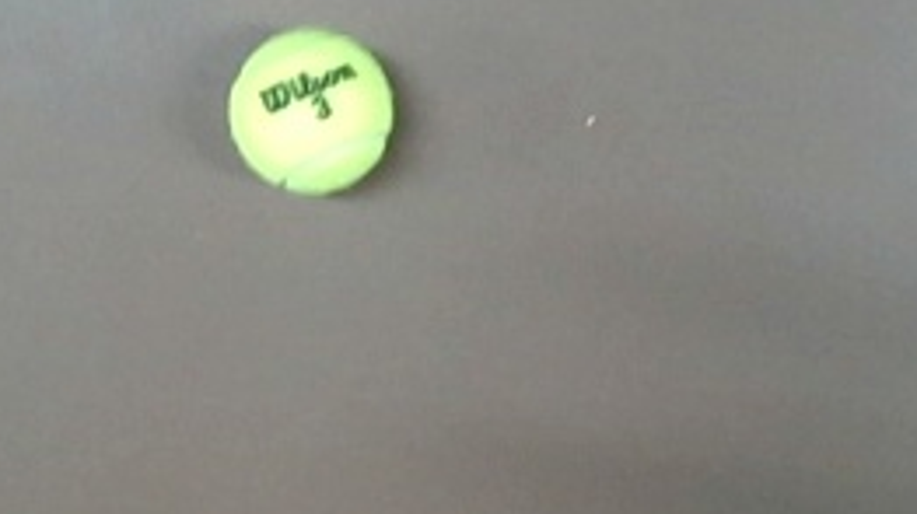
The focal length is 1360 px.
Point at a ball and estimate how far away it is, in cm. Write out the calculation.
Position in the image: (313, 99)
Endpoints: (239, 75), (386, 149)
Span in the image = sqrt((386 - 239)^2 + (149 - 75)^2) = 165 px
Actual span ≈ 6.9 cm
Depth = focal length * actual span / span in the image = 1360 * 6.9 / 165 = 56.9 cm
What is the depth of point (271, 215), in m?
0.627
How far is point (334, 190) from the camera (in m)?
0.623
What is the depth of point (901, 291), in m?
0.622
